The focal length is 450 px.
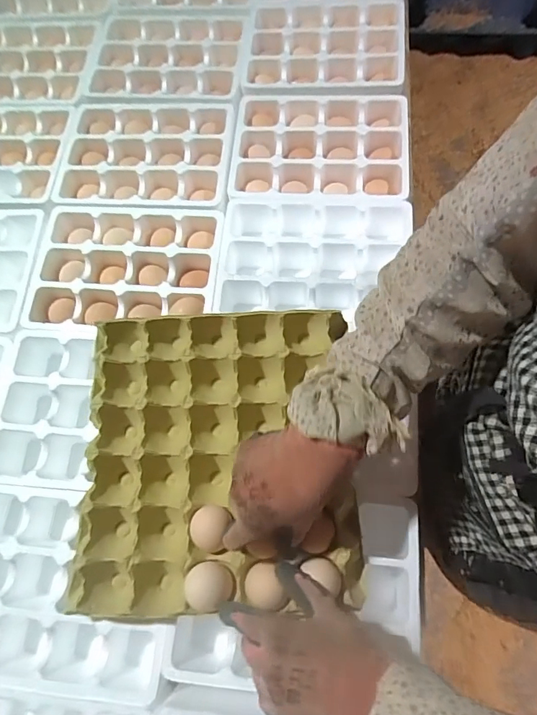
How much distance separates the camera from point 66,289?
0.595 metres

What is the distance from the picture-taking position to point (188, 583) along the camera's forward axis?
1.355 feet

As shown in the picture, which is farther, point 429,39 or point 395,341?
point 429,39

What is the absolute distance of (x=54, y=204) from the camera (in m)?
0.636

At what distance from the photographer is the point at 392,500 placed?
45.8 cm

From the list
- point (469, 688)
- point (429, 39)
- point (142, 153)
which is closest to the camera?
point (142, 153)

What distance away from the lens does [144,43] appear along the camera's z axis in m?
0.770

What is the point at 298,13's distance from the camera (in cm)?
78.7

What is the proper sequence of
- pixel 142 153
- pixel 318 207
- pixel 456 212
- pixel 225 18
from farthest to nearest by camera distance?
pixel 225 18, pixel 142 153, pixel 318 207, pixel 456 212

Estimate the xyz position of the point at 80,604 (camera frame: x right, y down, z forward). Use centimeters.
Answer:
(-17.6, 23.1, 41.8)

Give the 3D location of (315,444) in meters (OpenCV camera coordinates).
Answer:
(0.036, 0.067, 0.343)

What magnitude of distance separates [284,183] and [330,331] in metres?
0.283

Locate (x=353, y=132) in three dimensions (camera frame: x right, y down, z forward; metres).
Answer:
(0.124, -0.327, 0.651)

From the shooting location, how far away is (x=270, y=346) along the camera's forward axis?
48.9cm

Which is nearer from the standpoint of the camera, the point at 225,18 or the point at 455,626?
the point at 225,18

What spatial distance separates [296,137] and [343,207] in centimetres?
15.3

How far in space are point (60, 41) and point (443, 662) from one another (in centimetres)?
159.0

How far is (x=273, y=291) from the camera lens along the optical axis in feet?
1.921

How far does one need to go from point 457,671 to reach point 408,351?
117.4 centimetres

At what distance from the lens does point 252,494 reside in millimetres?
351

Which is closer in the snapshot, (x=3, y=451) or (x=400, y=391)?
(x=400, y=391)

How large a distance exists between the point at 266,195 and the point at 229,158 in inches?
3.68

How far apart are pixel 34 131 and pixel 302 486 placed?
0.719 meters
